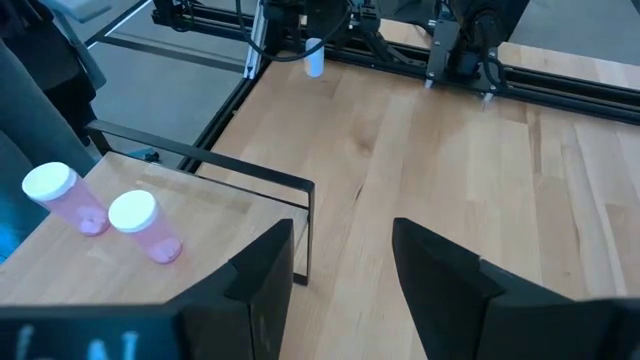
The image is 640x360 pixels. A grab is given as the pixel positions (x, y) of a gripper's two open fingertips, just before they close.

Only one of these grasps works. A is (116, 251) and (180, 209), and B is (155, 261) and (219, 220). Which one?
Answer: A

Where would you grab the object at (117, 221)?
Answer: [[116, 255], [181, 208]]

